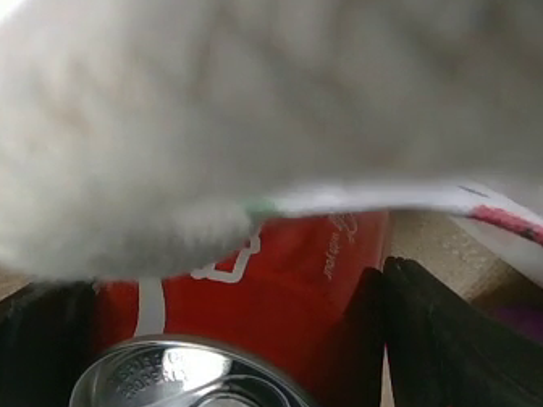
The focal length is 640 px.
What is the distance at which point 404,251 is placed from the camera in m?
0.224

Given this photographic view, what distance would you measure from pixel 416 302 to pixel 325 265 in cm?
2.0

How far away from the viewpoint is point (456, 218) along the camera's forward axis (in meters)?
0.216

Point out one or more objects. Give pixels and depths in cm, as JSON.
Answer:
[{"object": "red beverage can", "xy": [278, 283], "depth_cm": 11.6}]

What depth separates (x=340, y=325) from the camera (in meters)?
0.120

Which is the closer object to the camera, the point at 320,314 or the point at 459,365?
the point at 459,365

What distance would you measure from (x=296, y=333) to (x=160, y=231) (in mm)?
31

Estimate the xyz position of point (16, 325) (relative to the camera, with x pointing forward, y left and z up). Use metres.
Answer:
(0.101, 0.041, -0.019)

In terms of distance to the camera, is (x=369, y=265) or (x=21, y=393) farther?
(x=369, y=265)

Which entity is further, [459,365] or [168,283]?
[168,283]

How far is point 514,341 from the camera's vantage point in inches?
3.71

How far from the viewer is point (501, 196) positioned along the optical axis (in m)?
0.211

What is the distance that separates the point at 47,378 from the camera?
0.110 meters

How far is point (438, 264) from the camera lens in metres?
0.222

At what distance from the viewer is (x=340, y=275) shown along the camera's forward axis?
12.6 cm

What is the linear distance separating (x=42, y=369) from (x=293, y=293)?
45mm

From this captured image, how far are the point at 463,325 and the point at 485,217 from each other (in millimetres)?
120

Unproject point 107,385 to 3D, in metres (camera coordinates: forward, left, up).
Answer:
(0.118, 0.030, -0.034)
